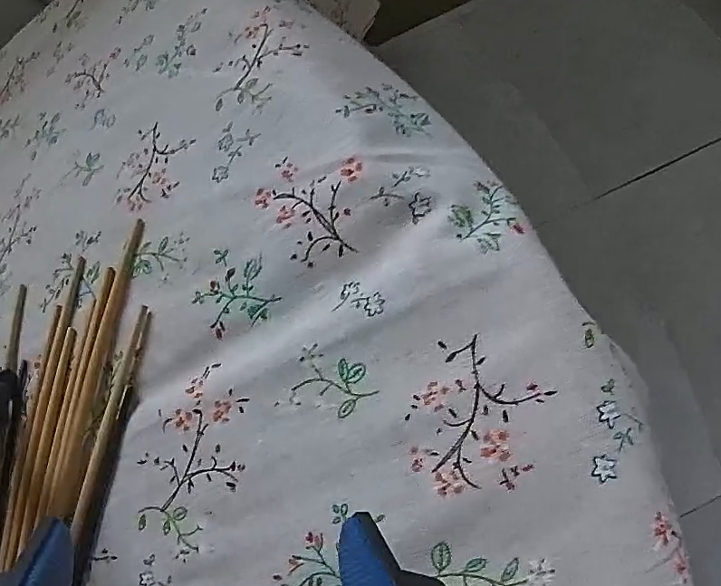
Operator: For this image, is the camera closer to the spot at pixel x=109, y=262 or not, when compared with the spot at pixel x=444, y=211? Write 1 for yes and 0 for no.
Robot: 0
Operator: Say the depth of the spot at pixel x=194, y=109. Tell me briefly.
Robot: Looks like 28.9 centimetres.
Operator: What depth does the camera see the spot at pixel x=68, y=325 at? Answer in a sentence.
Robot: I'd say 27.4 centimetres.
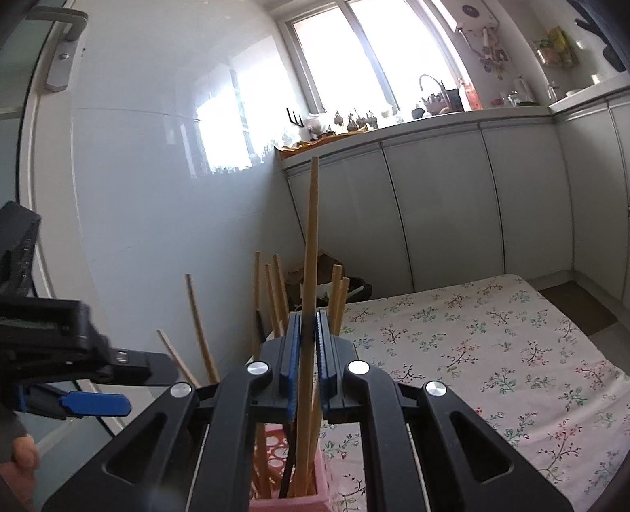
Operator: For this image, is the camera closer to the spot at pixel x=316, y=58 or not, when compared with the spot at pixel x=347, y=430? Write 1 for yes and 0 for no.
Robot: 0
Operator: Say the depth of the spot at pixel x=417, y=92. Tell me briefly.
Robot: Looks like 124.2 centimetres.
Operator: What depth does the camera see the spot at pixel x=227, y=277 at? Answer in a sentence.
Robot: I'd say 58.6 centimetres.
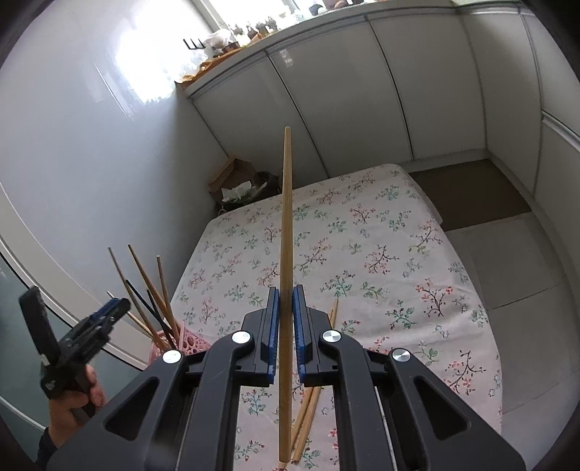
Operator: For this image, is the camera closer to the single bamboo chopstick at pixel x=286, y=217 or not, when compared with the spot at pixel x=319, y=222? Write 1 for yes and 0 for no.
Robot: 1
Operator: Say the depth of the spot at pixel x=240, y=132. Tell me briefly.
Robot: Looks like 88.0 centimetres.
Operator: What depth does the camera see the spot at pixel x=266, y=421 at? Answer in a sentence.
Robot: I'd say 22.0 centimetres.
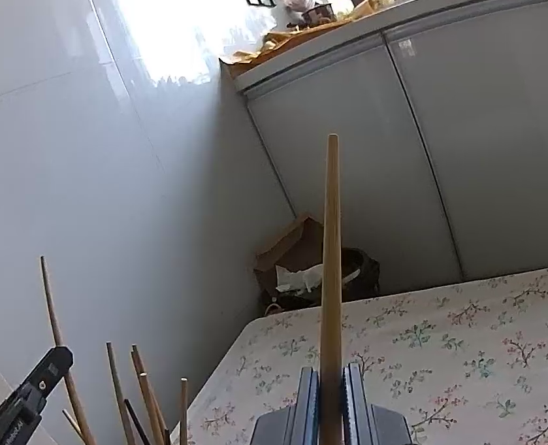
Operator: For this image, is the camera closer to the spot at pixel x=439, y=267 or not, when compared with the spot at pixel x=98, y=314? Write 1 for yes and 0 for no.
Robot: 0
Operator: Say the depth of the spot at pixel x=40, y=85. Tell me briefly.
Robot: Looks like 58.4 centimetres.
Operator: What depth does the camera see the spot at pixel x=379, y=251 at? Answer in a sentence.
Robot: I'd say 102.8 centimetres.
